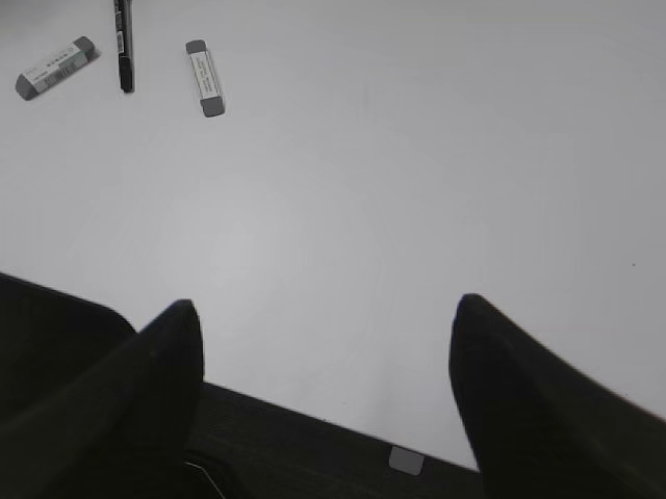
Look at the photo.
From the surface at (206, 269) to the surface at (116, 188) it is 8.9 centimeters.
Measured from the camera, the surface at (296, 270) is 33.3 centimeters away.
From the camera, the surface at (104, 45) is more distant than the surface at (331, 349) by 8.9 centimeters.
Between the surface at (206, 269) and the surface at (282, 20), the nearer to the camera turns out to be the surface at (206, 269).
The distance from the camera to the surface at (394, 126) is 38.3 centimeters.
The distance between the lens and the surface at (116, 188) is 35.2 centimeters.
